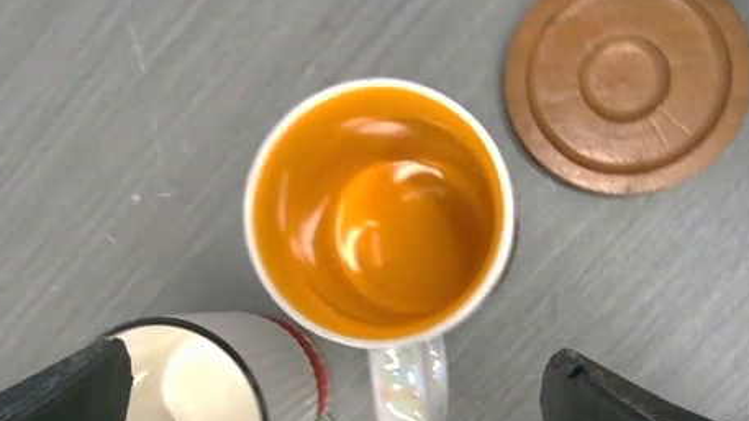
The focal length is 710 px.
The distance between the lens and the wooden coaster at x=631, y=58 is 32.9cm.
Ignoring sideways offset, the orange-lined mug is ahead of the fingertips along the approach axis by 16.9cm.
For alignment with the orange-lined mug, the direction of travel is right.
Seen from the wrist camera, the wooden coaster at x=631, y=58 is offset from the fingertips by 13.7cm right.
